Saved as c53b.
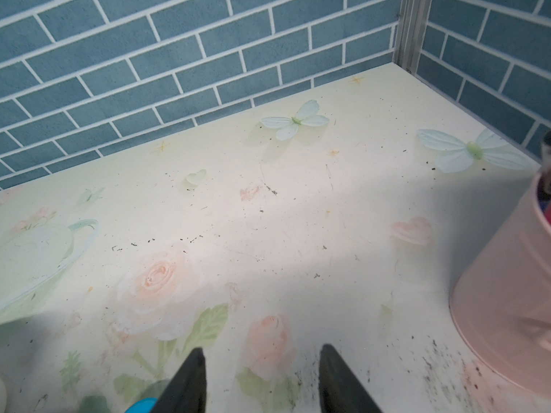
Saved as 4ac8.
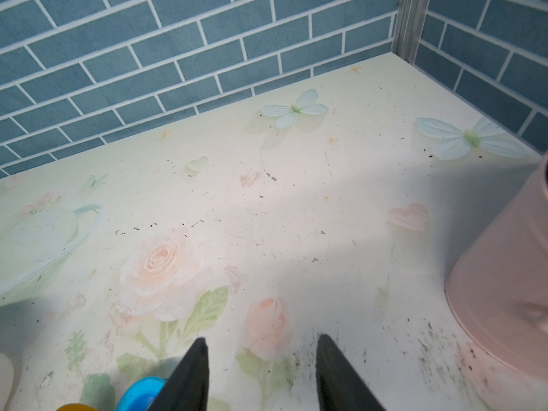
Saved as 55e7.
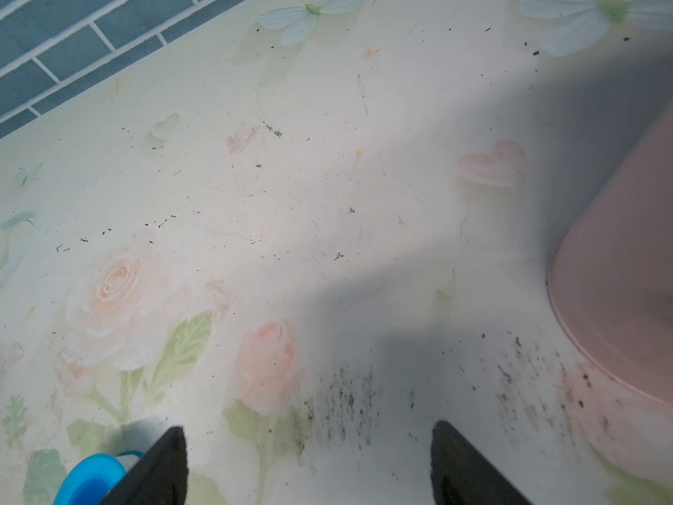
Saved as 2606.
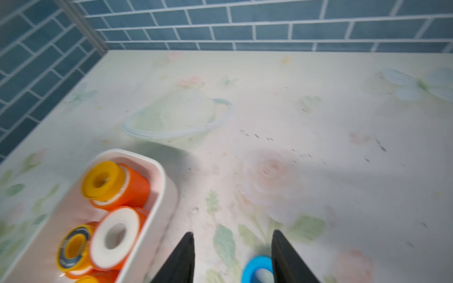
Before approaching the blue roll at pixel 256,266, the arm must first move 3.4cm to the right and 12.9cm down.
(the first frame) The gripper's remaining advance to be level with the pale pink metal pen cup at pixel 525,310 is 3.4cm.
